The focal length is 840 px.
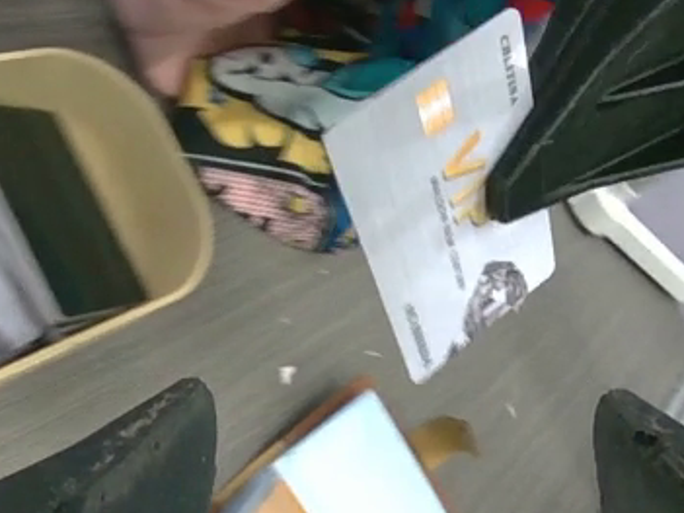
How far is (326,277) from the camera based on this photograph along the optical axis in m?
0.446

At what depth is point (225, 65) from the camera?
1.350ft

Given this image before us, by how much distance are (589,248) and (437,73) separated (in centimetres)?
55.0

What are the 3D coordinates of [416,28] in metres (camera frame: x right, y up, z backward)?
(0.036, 0.108, -0.405)

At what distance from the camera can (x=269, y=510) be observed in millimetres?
338

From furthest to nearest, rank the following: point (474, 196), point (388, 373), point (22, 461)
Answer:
1. point (388, 373)
2. point (22, 461)
3. point (474, 196)

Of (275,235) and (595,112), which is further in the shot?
(275,235)

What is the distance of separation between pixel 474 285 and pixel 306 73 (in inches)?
8.78

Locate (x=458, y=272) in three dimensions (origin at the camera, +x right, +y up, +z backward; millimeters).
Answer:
(30, -4, -210)

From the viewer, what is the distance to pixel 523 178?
0.648ft

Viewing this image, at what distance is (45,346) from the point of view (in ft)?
0.969

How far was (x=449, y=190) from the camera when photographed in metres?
0.197

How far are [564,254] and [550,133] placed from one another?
0.484 m

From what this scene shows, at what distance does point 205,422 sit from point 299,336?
0.903 feet

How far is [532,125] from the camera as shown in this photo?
0.196 metres

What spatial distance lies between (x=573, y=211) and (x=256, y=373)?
39.3cm

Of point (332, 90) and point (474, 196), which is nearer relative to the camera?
point (474, 196)

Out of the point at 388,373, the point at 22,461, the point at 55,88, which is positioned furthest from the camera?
the point at 388,373

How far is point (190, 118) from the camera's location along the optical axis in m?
0.401

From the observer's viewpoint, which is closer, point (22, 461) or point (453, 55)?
point (453, 55)

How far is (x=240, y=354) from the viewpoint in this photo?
0.384 metres

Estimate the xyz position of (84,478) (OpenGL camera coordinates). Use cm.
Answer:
(-2.9, -2.5, -9.7)

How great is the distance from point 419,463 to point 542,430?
6.66 inches
